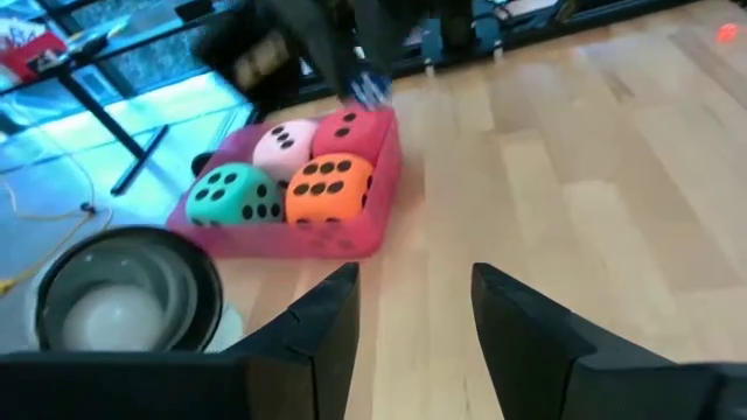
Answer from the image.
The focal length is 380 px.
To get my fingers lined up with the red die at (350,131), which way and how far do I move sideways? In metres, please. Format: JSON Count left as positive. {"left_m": 0.041}
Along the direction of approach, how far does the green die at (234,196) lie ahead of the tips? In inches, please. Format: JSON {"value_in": 11.7}
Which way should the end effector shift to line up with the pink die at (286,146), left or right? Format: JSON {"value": "left"}
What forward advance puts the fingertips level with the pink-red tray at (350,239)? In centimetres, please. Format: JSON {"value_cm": 25.4}
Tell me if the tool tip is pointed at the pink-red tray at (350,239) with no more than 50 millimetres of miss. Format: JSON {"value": false}
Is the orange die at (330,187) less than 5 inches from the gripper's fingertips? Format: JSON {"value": false}
